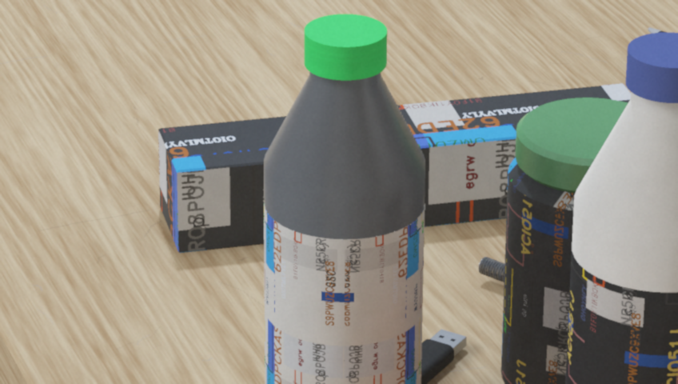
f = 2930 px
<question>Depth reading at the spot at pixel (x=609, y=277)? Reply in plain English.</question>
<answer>The spot at pixel (x=609, y=277) sits about 100.7 centimeters away.</answer>
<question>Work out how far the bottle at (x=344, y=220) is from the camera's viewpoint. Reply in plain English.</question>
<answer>Roughly 105.7 centimeters.</answer>
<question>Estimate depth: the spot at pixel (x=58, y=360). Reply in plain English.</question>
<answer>118.6 centimeters.</answer>
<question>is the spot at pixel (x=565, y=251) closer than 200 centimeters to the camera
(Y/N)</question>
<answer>Y</answer>
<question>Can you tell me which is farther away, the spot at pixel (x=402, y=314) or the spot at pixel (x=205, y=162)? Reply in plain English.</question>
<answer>the spot at pixel (x=205, y=162)</answer>
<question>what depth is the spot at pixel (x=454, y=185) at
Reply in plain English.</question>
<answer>It's roughly 128.6 centimeters from the lens.</answer>
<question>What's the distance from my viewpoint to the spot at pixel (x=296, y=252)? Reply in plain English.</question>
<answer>Depth: 106.9 centimeters.</answer>
